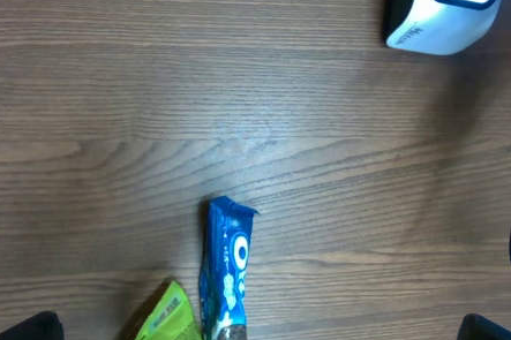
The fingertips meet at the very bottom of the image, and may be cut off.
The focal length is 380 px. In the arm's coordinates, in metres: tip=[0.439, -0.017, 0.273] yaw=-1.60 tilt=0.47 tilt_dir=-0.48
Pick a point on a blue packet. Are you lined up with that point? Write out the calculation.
Blue packet: at (228, 216)
Going straight down, the gripper lands at: (192, 224)
Gap right in the picture ≈ 0.029 m
Gap up in the picture ≈ 0.012 m
Picture right, in the arm's axes = (cos(yaw), sin(yaw)) = (cos(-1.60), sin(-1.60)) = (-0.029, -1.000)
Picture up, in the arm's axes = (-sin(yaw), cos(yaw)) = (1.000, -0.029)
Move = gap right * picture right + gap up * picture up = 0.029 * (-0.029, -1.000) + 0.012 * (1.000, -0.029) = (0.011, -0.029) m
New position = tip + move = (0.439, -0.017) + (0.011, -0.029) = (0.450, -0.046) m
Length of the move = sqrt(0.011^2 + (-0.029)^2) = 0.031 m
Lined up (within 0.02 m)? 0.031 >= 0.02, so no
